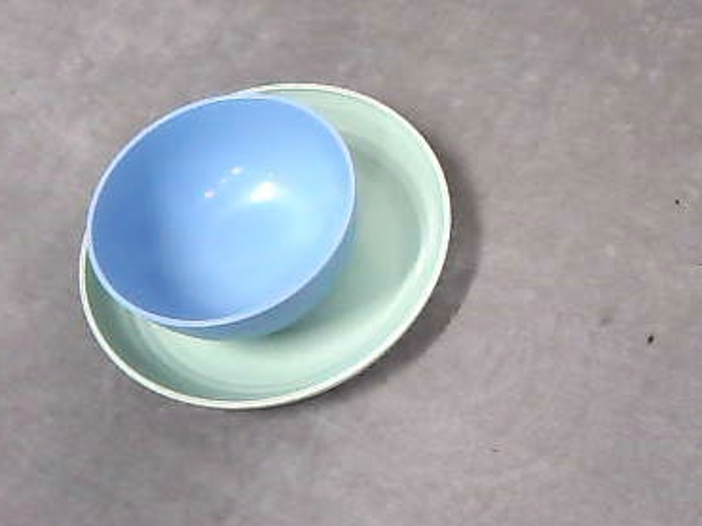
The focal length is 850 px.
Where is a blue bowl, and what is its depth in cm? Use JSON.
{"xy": [219, 219], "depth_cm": 47.2}
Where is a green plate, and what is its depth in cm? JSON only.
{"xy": [397, 261], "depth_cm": 45.0}
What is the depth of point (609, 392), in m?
0.413
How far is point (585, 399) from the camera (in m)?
0.413
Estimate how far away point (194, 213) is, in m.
0.468
